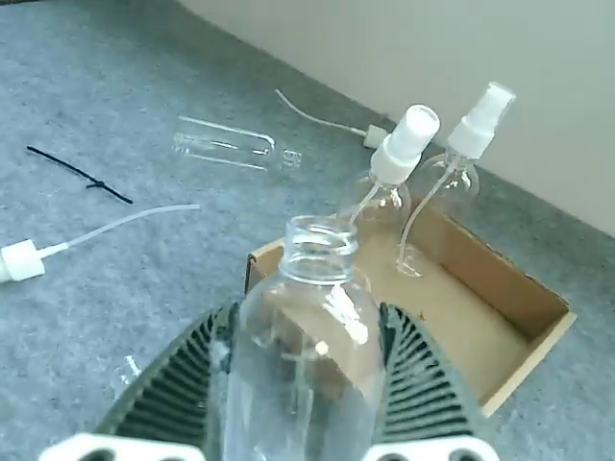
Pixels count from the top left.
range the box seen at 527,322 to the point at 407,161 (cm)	16
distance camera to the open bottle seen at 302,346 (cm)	10
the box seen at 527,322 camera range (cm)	30
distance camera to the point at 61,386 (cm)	23
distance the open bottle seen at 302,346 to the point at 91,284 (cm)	22
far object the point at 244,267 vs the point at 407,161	point at 244,267
